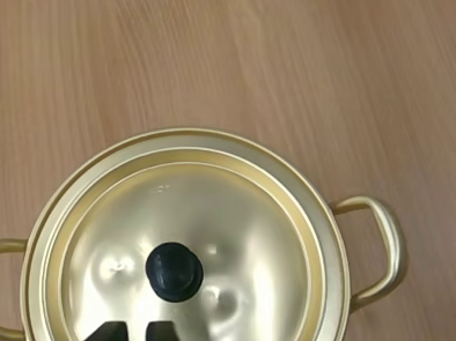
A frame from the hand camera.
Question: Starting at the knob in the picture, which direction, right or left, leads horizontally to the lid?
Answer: right

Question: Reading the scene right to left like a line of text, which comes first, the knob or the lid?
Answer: the lid

